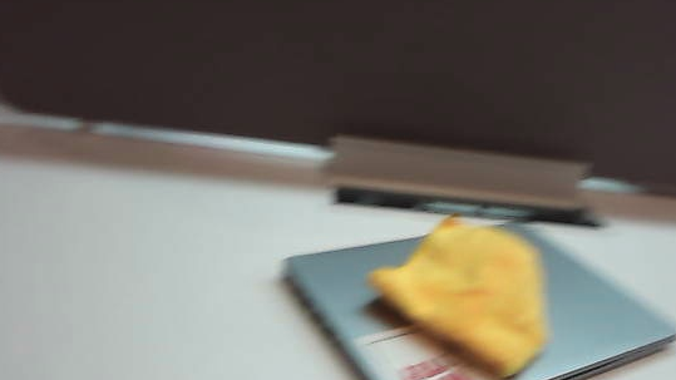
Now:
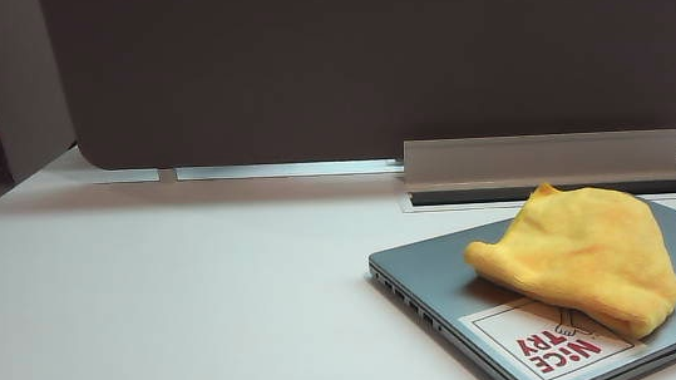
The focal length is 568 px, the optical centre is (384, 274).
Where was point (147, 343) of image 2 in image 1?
[53, 325]
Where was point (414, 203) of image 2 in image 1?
[337, 199]
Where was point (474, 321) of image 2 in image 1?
[368, 343]
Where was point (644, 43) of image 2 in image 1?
[566, 82]
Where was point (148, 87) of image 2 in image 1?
[76, 36]
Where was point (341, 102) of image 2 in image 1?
[278, 86]
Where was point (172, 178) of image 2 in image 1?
[91, 131]
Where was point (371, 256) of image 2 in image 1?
[286, 260]
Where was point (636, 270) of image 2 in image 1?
[512, 315]
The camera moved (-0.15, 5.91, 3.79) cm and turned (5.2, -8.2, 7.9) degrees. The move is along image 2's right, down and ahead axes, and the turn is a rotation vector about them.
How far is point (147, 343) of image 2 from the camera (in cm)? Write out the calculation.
Same point in image 1: (53, 325)
Lens distortion: small
Without the rotation = (53, 325) rotated by (-5.2, 8.2, -7.9) degrees = (163, 410)
Parallax in y = 410 − 343 = 67 px
Pixels from centre = 410 − 274 = 136 px
Depth = (focal length × move down − pixels from centre × move ahead) / parallax = (568 × 5.91 − 136 × 3.79) / 67 = (3356.88 − 515.44) / 67 = 2841.44 / 67 = 42.4 cm
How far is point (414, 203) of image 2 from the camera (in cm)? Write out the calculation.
Same point in image 1: (337, 199)
Lens distortion: small
Without the rotation = (337, 199) rotated by (-5.2, 8.2, -7.9) degrees = (412, 253)
Parallax in y = 253 − 203 = 50 px
Pixels from centre = 253 − 274 = -21 px
Depth = (focal length × move down − pixels from centre × move ahead) / parallax = (568 × 5.91 − (-21) × 3.79) / 50 = (3356.88 − (-79.59)) / 50 = 3436.47 / 50 = 68.7 cm
